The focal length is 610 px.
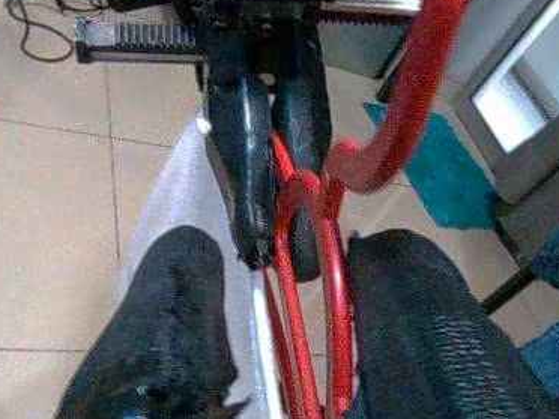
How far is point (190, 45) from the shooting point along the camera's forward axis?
0.18 m

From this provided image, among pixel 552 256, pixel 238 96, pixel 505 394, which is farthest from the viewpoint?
pixel 552 256

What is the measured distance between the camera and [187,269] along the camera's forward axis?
3.16 inches

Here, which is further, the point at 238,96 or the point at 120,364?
the point at 238,96

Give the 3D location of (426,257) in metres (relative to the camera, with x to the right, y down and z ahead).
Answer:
(0.019, 0.006, 0.082)

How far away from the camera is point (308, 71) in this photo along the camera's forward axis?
166 mm

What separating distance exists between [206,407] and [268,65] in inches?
4.81

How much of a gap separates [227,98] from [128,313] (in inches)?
3.64

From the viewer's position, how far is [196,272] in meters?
0.08

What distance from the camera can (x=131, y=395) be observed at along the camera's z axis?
6.1cm

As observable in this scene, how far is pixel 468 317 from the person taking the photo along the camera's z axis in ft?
0.22

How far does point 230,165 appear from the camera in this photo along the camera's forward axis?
0.486 ft

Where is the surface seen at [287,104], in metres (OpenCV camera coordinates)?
(0.002, -0.028, 0.161)

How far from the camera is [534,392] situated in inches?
2.43

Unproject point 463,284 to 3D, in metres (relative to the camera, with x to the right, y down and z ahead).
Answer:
(0.023, 0.010, 0.078)

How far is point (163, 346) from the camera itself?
0.216 feet

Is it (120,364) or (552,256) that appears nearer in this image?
(120,364)

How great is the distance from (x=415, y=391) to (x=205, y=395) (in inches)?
0.87

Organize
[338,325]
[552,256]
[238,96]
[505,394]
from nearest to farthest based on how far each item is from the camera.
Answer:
[505,394] < [338,325] < [238,96] < [552,256]

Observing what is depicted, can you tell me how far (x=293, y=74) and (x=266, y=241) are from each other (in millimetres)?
53

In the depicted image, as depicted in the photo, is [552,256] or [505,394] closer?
[505,394]

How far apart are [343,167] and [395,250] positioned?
15mm
